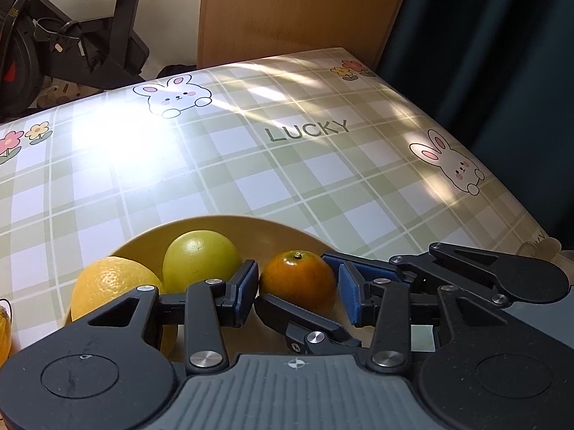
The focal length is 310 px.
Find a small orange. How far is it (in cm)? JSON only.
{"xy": [297, 279], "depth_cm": 13.8}
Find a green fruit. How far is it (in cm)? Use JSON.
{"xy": [200, 257], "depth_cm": 14.5}
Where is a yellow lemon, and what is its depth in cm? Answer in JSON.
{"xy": [111, 281], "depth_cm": 11.7}
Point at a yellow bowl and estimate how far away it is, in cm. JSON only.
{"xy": [237, 223], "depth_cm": 18.5}
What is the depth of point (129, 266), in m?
0.127
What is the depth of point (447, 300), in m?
0.083
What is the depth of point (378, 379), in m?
0.054
